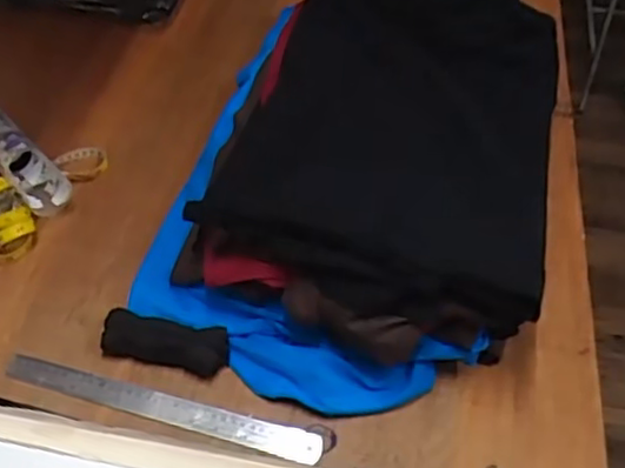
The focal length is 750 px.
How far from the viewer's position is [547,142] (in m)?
1.047

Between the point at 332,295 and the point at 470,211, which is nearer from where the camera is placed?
the point at 332,295

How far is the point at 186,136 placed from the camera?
3.345ft

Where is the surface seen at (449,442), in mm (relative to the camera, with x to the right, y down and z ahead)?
(134, 205, 752)

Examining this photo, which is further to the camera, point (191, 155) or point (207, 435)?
point (191, 155)

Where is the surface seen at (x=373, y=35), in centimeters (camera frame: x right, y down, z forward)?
(8.1, -26.4, 99.7)

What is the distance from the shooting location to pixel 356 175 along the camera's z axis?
101.0cm

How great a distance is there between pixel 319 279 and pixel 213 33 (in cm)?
59.2

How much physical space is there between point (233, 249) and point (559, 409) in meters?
0.369

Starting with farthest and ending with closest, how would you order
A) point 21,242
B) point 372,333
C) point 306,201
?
point 306,201 > point 21,242 > point 372,333

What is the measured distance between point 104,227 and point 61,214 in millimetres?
52

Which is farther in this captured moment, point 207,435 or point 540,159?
point 540,159

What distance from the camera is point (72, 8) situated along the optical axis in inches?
44.62

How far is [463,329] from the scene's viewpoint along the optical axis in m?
0.736

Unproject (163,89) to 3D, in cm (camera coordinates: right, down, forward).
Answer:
(-21.0, -20.2, 104.6)

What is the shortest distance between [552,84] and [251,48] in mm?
430

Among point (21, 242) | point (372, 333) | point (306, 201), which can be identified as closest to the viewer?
point (372, 333)

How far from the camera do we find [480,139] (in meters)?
1.046

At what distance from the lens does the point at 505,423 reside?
77.3 cm

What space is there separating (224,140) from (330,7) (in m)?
0.290

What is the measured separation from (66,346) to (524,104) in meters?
0.670

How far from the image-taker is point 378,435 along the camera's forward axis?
0.746 metres

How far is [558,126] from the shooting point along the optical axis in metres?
1.041
